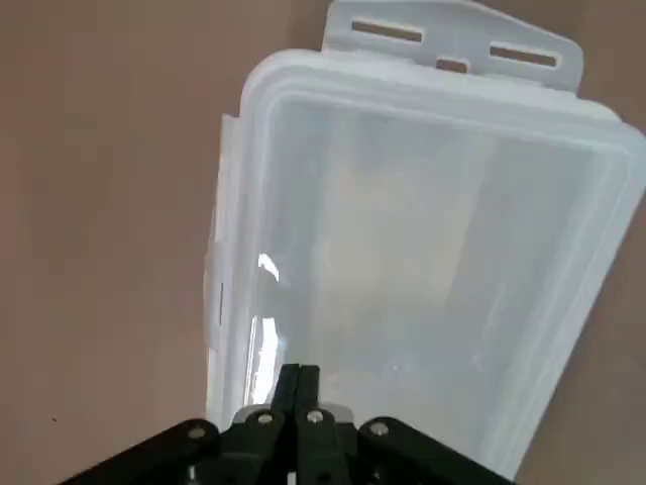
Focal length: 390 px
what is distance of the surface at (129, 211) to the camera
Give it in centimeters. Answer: 28.0
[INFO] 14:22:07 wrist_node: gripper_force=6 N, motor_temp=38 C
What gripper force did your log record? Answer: 6 N
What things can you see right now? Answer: A clear plastic container, a brown surface, and your black gripper
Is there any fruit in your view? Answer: No, none in view
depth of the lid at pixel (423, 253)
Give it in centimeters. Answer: 25.3
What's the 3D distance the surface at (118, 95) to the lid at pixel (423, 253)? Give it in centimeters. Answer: 22.3
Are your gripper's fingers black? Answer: Yes, your gripper's fingers are black.
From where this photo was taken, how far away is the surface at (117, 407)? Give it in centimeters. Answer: 34.3
